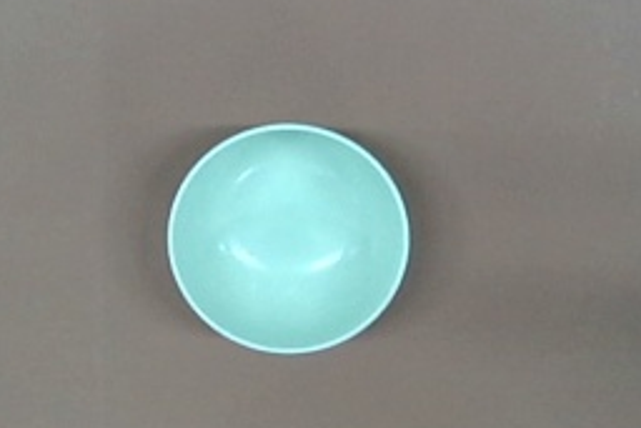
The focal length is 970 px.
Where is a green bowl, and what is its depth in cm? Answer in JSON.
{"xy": [286, 224], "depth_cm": 58.8}
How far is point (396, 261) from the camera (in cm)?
56.1
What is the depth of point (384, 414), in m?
0.625
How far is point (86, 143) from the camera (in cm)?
58.5
